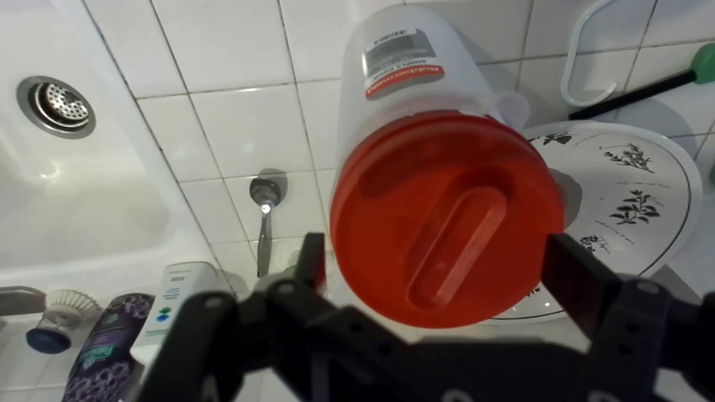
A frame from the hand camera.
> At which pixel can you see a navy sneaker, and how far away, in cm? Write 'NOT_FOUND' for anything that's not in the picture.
NOT_FOUND
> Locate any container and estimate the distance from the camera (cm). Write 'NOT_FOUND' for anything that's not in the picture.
[401, 62], 26 centimeters
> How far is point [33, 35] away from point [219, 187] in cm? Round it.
about 37 centimeters
